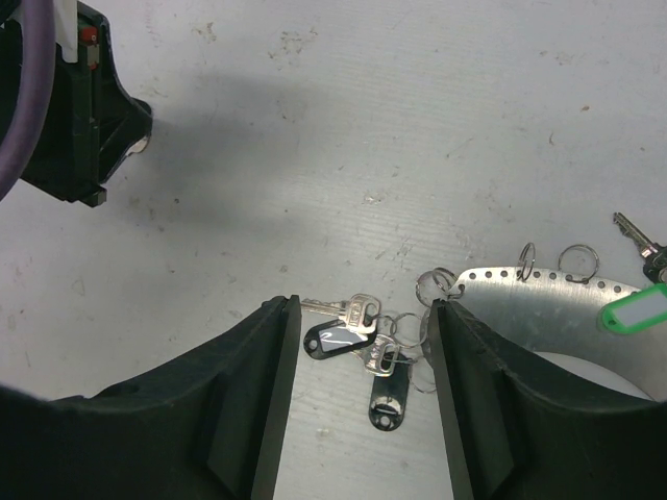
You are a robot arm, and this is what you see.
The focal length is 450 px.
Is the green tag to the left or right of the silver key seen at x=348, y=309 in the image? right
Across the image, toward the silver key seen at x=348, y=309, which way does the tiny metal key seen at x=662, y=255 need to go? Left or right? left
